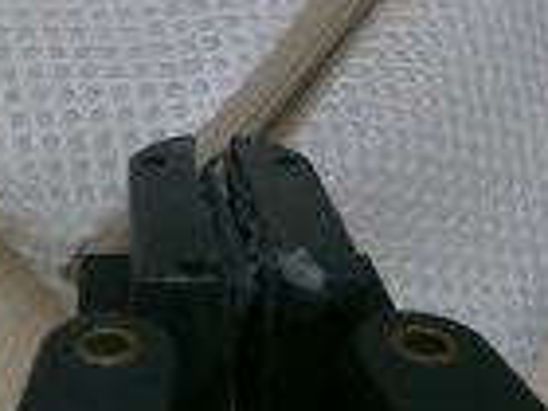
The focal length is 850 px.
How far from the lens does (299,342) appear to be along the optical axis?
0.262 feet

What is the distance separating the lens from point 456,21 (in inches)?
6.99

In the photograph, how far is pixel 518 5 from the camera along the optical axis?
0.186 metres

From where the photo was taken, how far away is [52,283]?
0.140 m

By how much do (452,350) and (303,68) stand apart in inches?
4.06

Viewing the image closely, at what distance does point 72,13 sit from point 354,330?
0.100 meters

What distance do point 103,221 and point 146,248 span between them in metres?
0.051

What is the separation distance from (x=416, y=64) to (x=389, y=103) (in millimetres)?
12

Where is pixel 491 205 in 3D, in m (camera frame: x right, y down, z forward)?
(0.040, 0.000, 0.166)

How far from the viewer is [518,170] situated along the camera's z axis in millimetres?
172

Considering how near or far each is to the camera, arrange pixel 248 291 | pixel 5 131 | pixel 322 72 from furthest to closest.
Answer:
pixel 322 72, pixel 5 131, pixel 248 291

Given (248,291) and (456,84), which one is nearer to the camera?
(248,291)

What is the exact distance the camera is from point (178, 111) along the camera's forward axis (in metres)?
0.146

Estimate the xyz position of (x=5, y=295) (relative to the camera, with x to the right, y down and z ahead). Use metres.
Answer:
(-0.045, 0.015, 0.140)

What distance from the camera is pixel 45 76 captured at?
0.148m

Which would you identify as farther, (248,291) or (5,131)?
(5,131)

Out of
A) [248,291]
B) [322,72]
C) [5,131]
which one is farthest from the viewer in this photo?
[322,72]

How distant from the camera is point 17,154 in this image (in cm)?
14.2

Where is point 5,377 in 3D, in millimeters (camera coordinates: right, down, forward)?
(-44, 28, 135)

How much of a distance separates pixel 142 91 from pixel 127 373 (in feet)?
0.290

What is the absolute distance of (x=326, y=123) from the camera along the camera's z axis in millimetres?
156

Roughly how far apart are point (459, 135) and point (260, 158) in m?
0.072
